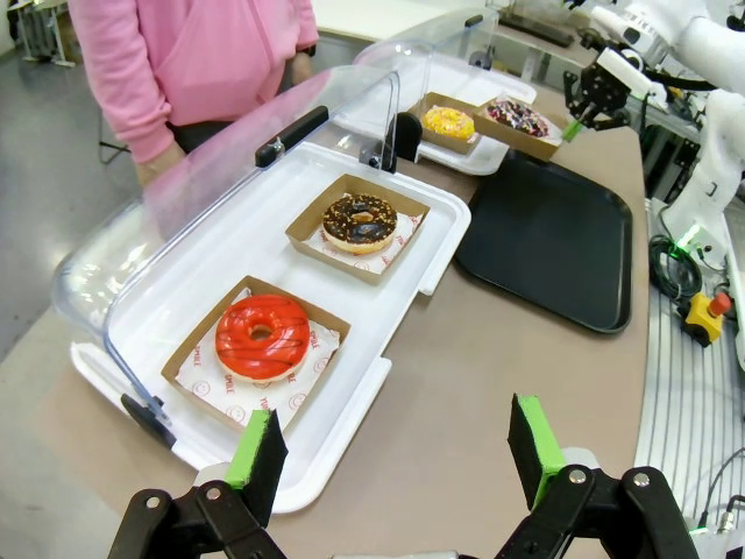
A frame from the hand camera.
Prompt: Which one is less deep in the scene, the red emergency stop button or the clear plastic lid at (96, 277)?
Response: The clear plastic lid is nearer.

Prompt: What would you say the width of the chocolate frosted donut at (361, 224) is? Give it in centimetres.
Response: 9.1 cm wide.

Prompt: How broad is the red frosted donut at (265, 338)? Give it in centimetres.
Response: Something like 9.2 cm.

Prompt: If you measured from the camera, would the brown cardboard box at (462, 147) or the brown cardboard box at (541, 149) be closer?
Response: The brown cardboard box at (541, 149) sits closer.

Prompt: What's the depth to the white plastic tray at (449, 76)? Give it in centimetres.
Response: Approximately 88.1 cm.

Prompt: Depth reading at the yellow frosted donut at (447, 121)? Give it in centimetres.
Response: Roughly 69.7 cm from the viewpoint.

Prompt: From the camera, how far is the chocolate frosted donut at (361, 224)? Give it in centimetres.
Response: Close to 52.3 cm.

